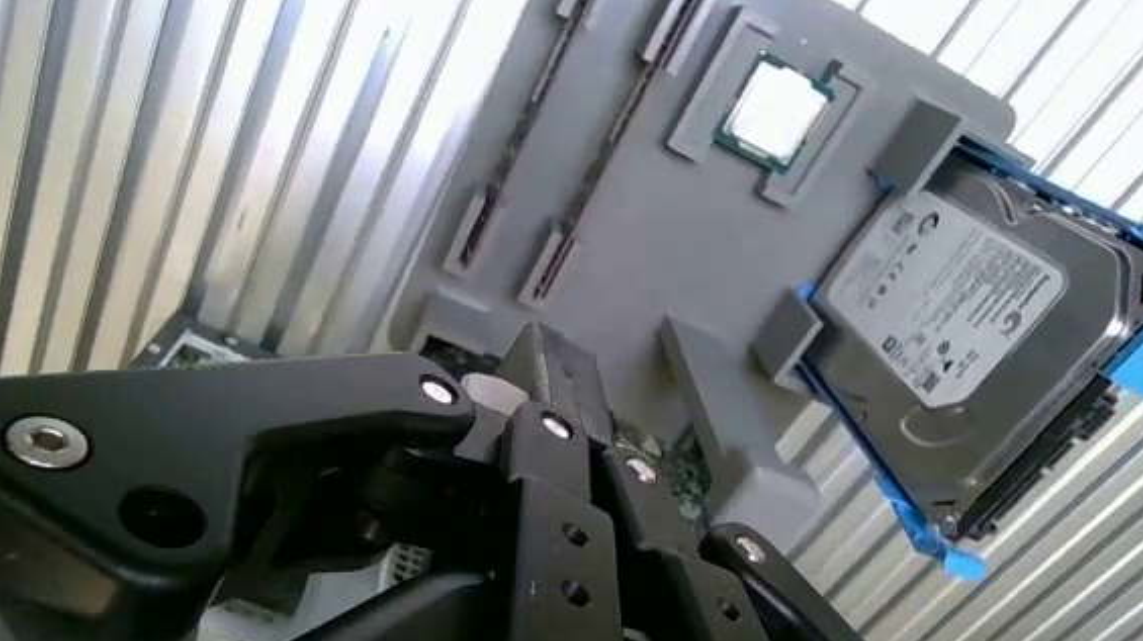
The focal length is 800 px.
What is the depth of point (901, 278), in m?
0.313
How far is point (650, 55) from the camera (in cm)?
30.1
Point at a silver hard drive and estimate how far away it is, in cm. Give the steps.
Pixel: (982, 306)
Edge pixels: (865, 440), (1087, 219)
Apparent span = sqrt((1087 - 865)^2 + (440 - 219)^2) = 313 px
Real span: about 10.1 cm
Distance = focal length * real span / apparent span = 800 * 10.1 / 313 = 25.8 cm
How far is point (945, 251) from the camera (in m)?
0.296
